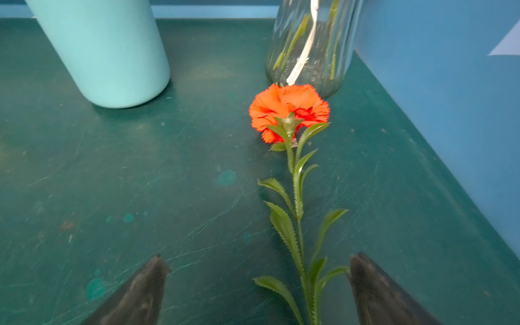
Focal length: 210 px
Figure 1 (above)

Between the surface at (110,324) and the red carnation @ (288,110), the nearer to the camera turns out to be the surface at (110,324).
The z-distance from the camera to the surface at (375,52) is 37.5 cm.
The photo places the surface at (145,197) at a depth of 18.3 cm.
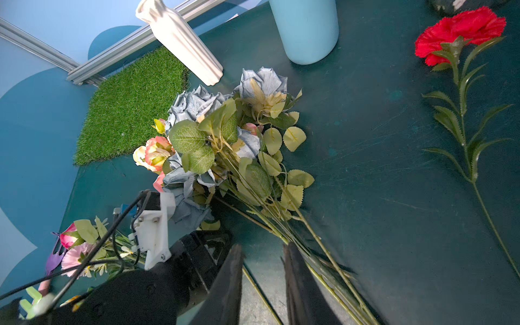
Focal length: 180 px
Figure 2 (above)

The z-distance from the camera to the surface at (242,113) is 28.0 cm.
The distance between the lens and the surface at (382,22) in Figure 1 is 35.6 cm.
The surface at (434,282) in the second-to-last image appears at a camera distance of 17.1 cm.
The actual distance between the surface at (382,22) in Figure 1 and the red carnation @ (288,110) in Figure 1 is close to 30.4 cm.
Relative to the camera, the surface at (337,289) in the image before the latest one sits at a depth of 16.1 cm.
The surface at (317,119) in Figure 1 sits 20.1 cm from the camera.
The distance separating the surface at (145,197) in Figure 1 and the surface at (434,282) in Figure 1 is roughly 24.4 cm.
